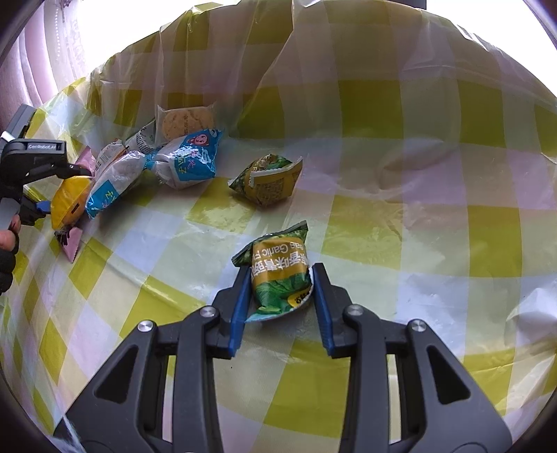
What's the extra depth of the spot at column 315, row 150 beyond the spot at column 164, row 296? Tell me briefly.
by 64 mm
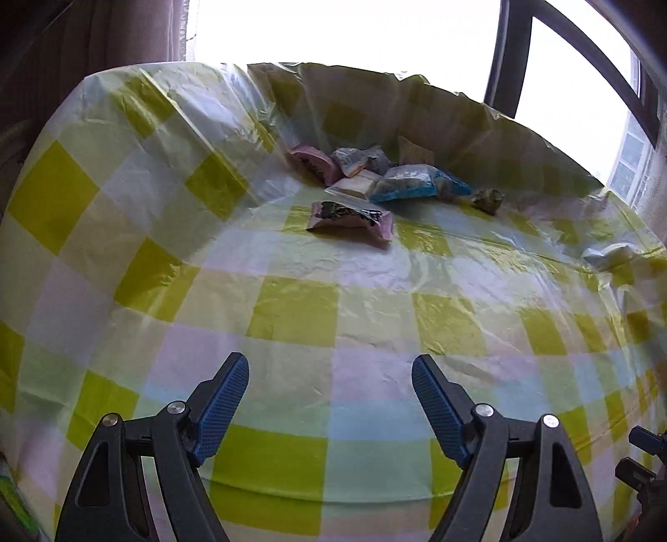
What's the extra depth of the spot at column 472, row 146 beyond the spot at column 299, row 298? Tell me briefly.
by 160 mm
